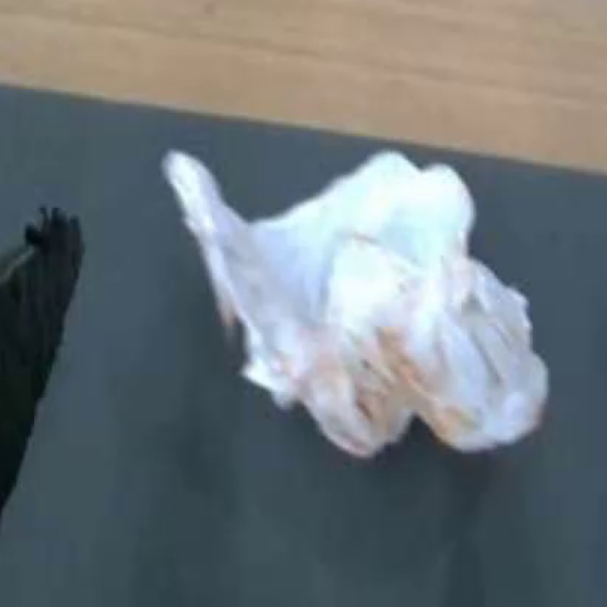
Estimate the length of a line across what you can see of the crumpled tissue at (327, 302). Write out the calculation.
True size ≈ 5.8 cm
Edges: (242, 336), (470, 246)
Size in the image = √((470 - 242)² + (336 - 246)²) = 245 px
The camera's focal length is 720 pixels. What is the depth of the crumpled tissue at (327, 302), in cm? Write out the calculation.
Distance = focal length × true size / size in the image = 720 × 5.8 / 245 = 17.0 cm
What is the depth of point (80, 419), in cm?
16.0
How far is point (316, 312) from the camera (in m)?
0.17
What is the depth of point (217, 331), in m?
0.18
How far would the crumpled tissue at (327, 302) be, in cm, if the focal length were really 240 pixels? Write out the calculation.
Distance = focal length × true size / size in the image = 240 × 5.8 / 245 = 5.7 cm
